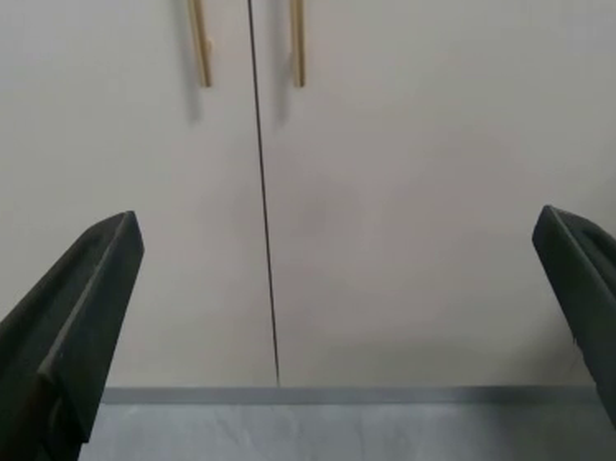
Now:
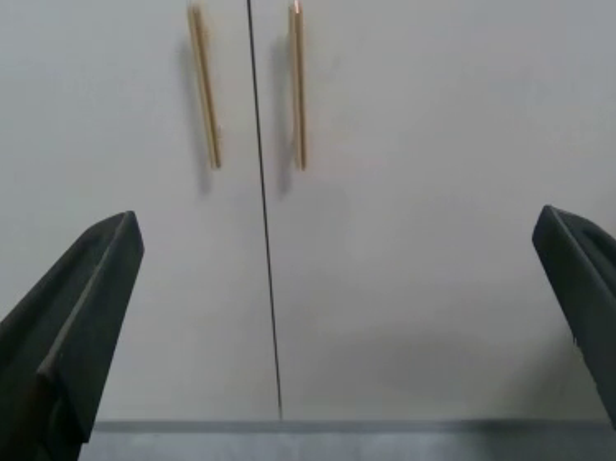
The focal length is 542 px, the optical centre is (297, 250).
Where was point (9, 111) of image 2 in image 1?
out of view
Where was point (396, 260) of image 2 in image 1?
[402, 203]
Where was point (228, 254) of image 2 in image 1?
[220, 195]
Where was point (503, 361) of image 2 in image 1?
[516, 321]
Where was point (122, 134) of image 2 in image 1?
[103, 51]
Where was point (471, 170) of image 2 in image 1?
[487, 95]
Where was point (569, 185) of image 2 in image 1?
[593, 114]
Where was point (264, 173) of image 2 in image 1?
[259, 99]
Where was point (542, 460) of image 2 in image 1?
[555, 433]
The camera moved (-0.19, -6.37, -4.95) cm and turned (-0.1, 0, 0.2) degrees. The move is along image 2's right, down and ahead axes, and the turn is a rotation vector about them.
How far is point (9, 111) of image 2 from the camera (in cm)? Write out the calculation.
In image 1: out of view, so can't triangulate
Depth ≈ 51.4 cm
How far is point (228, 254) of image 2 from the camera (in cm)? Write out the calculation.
In image 1: (220, 195)
Lens distortion: small
Without the rotation = (220, 195) rotated by (0.1, 0, -0.2) degrees = (220, 194)
Shift in y = 194 - 254 = -60 px
Pixels from centre = 194 - 250 = -56 px
Depth = (focal length * move down - pixels from centre * move ahead) / shift = (542 * (-6.37) - (-56) * (-4.95)) / (-60) = (-3452.54 - 277.2) / (-60) = -3729.74 / (-60) = 62.2 cm
